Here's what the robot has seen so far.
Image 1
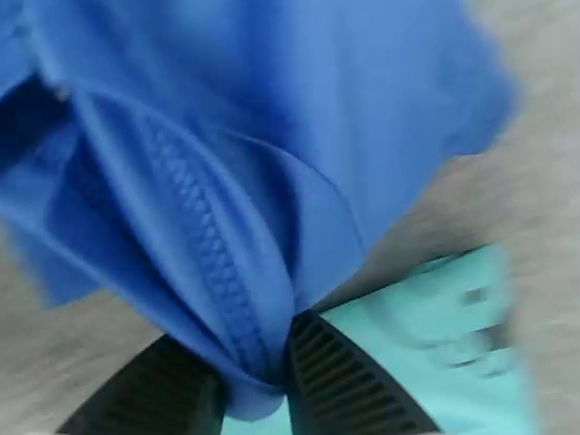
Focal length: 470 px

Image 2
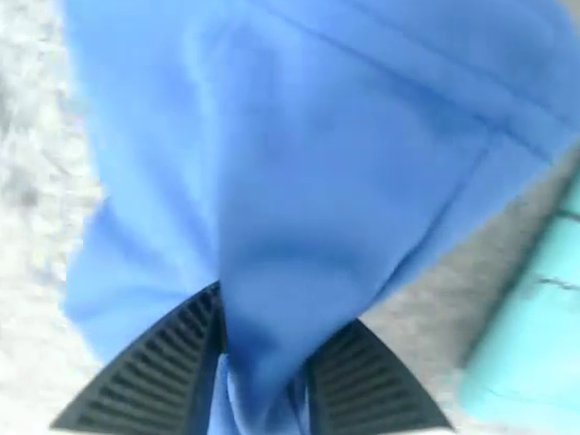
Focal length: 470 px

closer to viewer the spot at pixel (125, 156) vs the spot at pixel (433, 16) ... the spot at pixel (433, 16)
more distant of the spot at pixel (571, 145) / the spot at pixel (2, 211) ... the spot at pixel (2, 211)
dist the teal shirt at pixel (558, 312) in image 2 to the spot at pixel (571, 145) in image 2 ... 2.5 inches
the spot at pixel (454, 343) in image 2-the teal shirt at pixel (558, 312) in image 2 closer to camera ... the teal shirt at pixel (558, 312) in image 2
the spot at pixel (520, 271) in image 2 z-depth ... 8.0 inches
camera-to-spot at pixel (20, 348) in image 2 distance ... 9.0 inches
